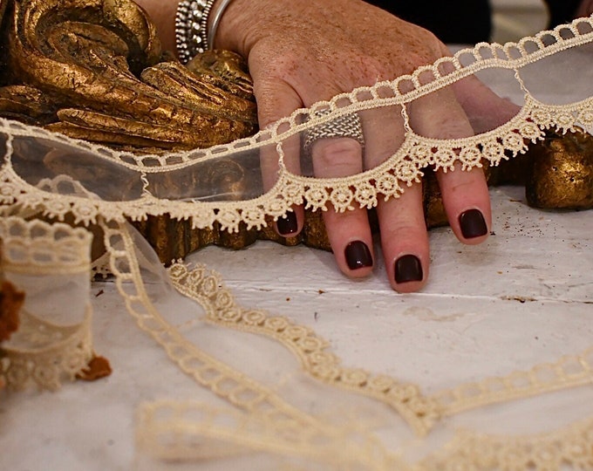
(1) Say how far the point at (219, 86) is from the silver ring seen at (334, 130). In cm, please. Tell me briefly.
Solution: 5.3cm or so.
(2) Distance of the silver ring seen at (334, 130) from the lens, in cm? Tell me briefly.
Solution: The depth is 34.1cm.
(3) What's the depth to the point at (161, 135), in cm? Tell me briefly.
Solution: The depth is 34.1cm.
